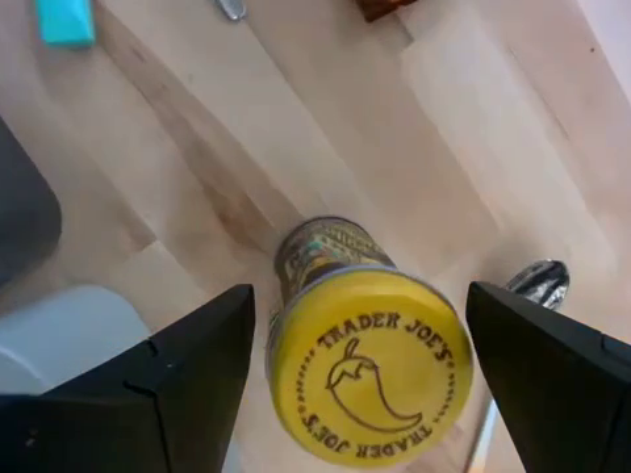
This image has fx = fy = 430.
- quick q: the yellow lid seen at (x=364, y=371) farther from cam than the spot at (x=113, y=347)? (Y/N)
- N.
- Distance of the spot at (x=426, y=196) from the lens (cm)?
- 20.0 centimetres from the camera.
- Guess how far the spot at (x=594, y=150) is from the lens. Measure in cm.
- Looks like 20.4 centimetres.
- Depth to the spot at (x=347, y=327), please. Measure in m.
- About 0.091 metres.
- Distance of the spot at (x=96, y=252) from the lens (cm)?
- The camera is 19.2 centimetres from the spot at (x=96, y=252).
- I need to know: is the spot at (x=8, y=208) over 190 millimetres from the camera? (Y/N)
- N.
